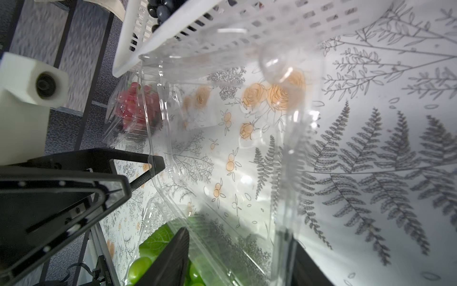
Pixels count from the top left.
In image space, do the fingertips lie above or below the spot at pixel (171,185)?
Below.

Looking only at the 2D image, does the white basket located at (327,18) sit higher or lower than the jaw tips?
Higher.

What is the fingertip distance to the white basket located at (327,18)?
14.8 cm.

